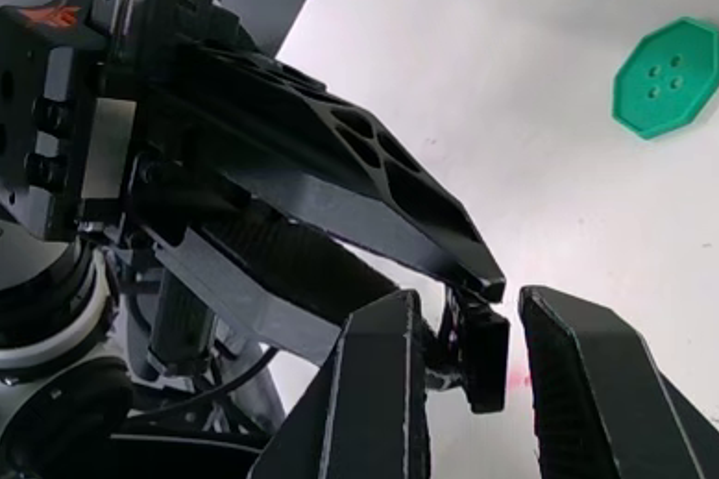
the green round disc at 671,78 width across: 45 mm
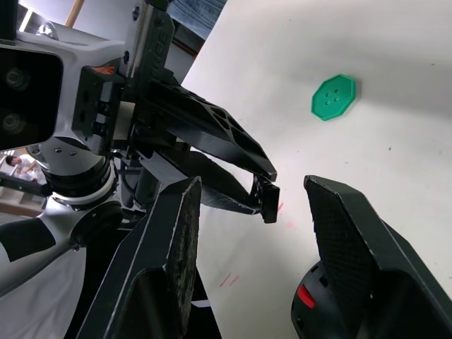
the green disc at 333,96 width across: 45 mm
